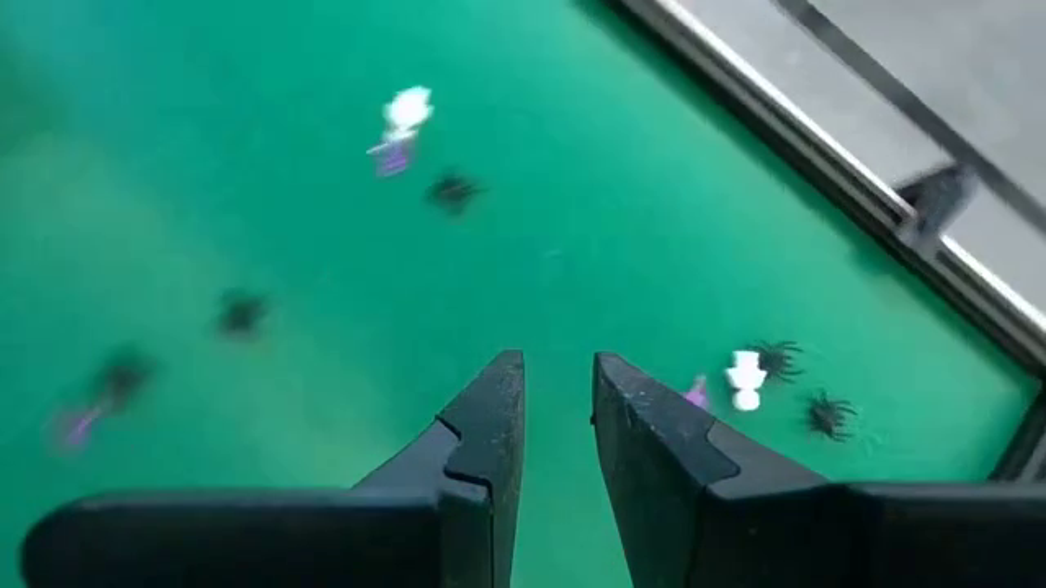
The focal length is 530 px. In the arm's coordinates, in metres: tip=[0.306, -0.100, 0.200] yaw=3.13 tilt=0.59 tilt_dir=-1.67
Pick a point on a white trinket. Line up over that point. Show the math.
White trinket: at (747, 379)
Where the gripper would land: (518, 401)
Offset right in the picture ≈ 0.140 m
Offset up in the picture ≈ 0.014 m
Picture right, in the arm's axes = (cos(yaw), sin(yaw)) = (cos(3.13), sin(3.13)) = (-1.000, 0.012)
Picture up, in the arm's axes = (-sin(yaw), cos(yaw)) = (-0.012, -1.000)
Move = offset right · picture right + offset up · picture up = 0.140 · (-1.000, 0.012) + 0.014 · (-0.012, -1.000) = (-0.140, -0.012) m
Target = tip + move = (0.306, -0.100) + (-0.140, -0.012) = (0.166, -0.112) m
Length of the move = √((-0.140)² + (-0.012)²) = 0.141 m
Lined up before moving (within 0.02 m)? 0.141 ≥ 0.02, so no
